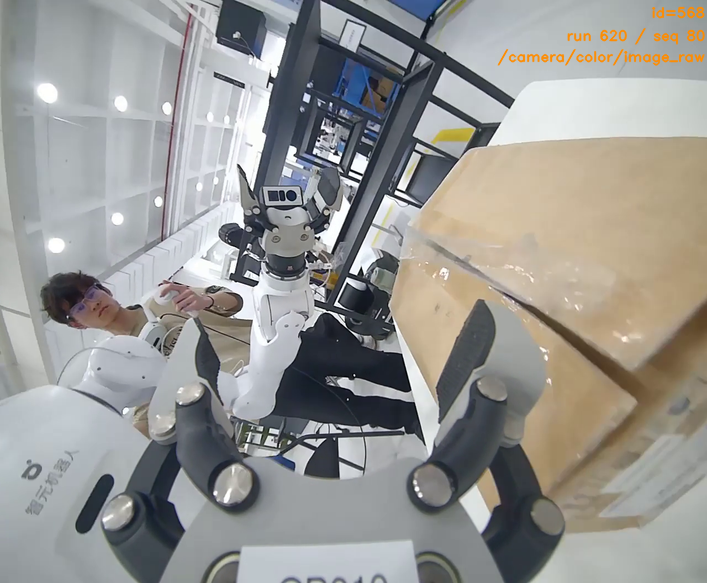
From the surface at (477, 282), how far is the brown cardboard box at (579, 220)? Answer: They're about 8.7 cm apart.
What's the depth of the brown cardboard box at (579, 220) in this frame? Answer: The brown cardboard box at (579, 220) sits about 15.7 cm away.
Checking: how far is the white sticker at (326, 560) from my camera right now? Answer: 4.6 cm, roughly.
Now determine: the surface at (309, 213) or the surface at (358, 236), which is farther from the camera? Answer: The surface at (358, 236) lies farther out.
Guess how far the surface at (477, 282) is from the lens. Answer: Close to 22.8 cm.
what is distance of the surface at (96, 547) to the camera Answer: Somewhere near 27.2 cm.
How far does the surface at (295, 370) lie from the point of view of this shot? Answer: Approximately 103.1 cm.
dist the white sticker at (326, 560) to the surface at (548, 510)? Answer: My estimate is 5.2 cm.
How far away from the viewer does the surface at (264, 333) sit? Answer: 47.3 cm from the camera.
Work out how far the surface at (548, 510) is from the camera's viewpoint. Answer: Roughly 5.8 cm from the viewpoint.
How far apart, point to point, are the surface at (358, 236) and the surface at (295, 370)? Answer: My estimate is 57.2 cm.
